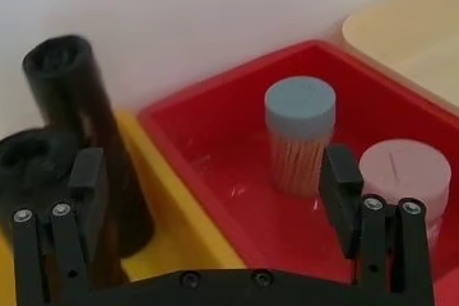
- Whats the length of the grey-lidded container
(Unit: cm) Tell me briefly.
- Somewhere around 9.2 centimetres.
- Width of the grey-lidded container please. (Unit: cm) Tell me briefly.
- Close to 4.5 centimetres.
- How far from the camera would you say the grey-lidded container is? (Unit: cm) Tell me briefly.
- Close to 35.7 centimetres.
